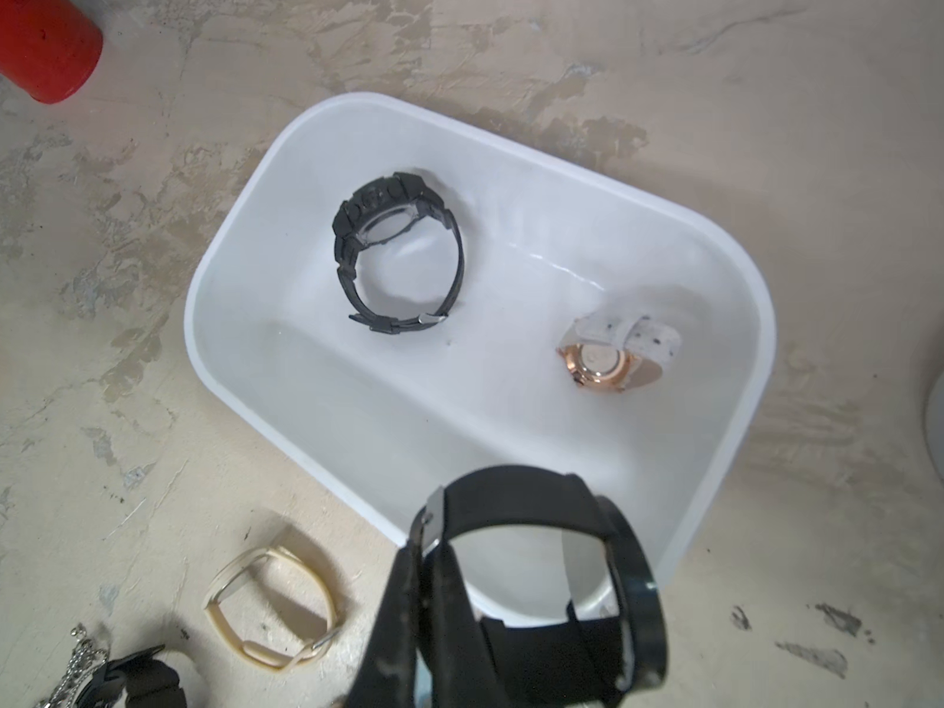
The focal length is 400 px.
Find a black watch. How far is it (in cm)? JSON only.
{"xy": [395, 195], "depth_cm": 21.8}
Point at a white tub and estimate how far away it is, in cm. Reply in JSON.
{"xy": [387, 414], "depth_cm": 23.9}
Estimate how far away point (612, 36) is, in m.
0.258
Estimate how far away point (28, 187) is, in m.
0.372
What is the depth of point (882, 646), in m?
0.168
